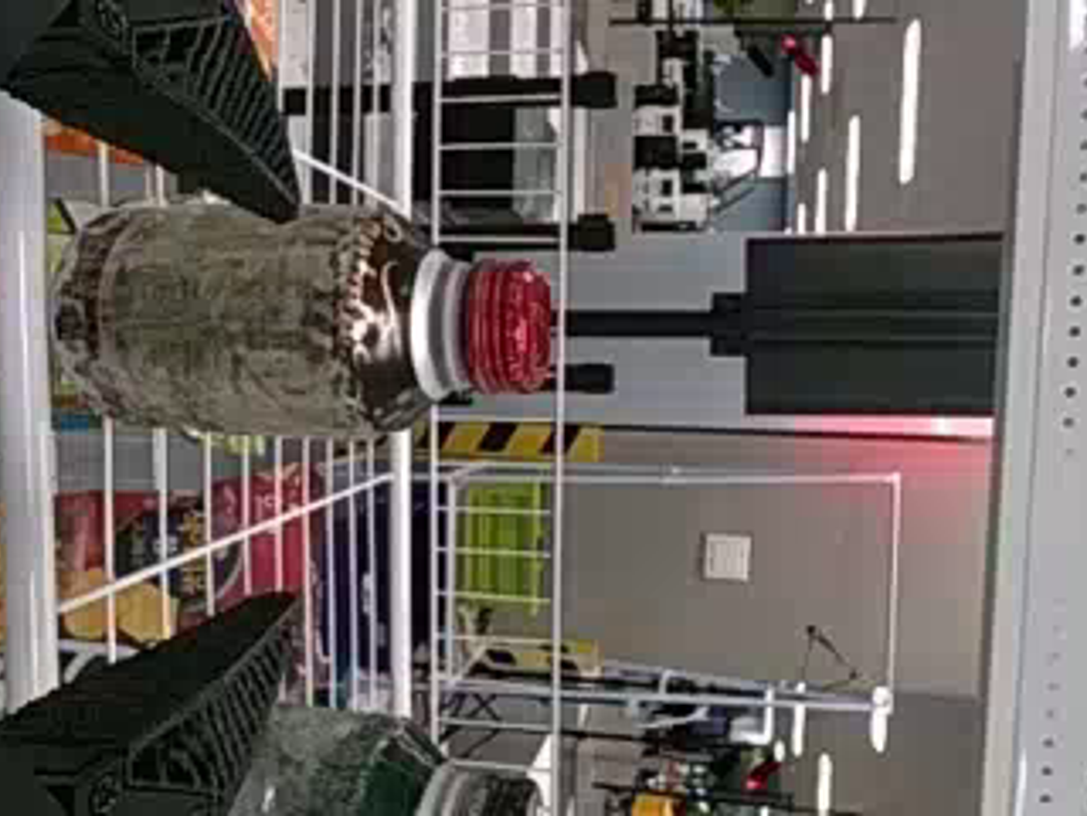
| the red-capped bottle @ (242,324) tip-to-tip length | 13.4 cm |
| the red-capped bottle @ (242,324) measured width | 5.9 cm |
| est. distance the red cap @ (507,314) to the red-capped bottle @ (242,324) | 6.7 cm |
